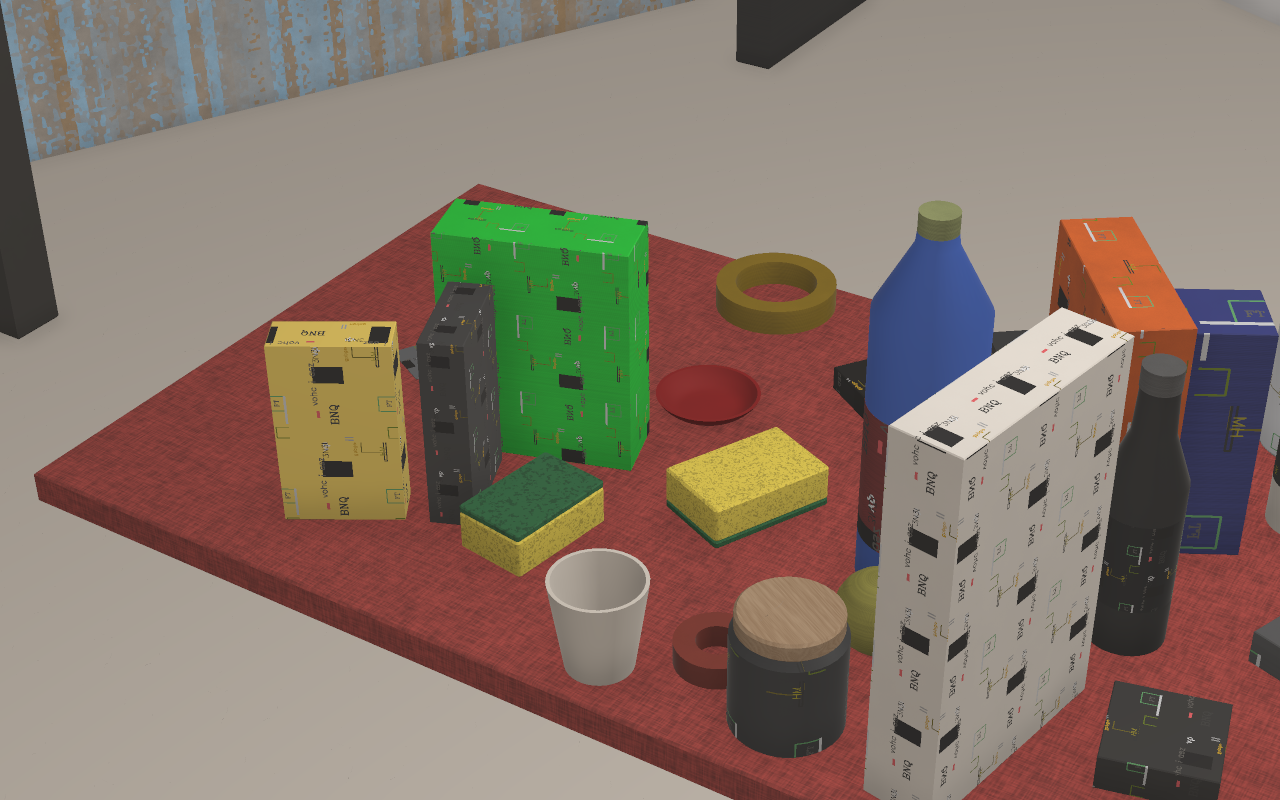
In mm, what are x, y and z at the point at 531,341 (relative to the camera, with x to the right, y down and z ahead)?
(-87, -47, 1666)

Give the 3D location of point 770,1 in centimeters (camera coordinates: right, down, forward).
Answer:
(27.9, -85.3, 443.0)

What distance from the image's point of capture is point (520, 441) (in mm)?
1723

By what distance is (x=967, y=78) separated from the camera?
4470 millimetres

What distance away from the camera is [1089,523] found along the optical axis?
1373 mm

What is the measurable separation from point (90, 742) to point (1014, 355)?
177.6 cm

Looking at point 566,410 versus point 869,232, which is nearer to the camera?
point 566,410

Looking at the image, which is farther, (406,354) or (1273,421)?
(406,354)

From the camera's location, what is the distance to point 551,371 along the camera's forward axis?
1677mm

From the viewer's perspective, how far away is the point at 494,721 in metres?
2.743

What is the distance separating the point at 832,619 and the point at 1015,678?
127 millimetres

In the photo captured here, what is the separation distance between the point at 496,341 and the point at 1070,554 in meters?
0.527

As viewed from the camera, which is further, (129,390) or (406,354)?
(129,390)

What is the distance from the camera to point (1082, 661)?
1453mm

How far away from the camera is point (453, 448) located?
1.608 m

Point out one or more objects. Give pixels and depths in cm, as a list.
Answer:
- box (338, 419): 160.3 cm
- cup (598, 633): 144.7 cm

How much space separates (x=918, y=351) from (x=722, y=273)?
0.521 metres

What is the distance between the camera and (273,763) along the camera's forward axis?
267.8 cm
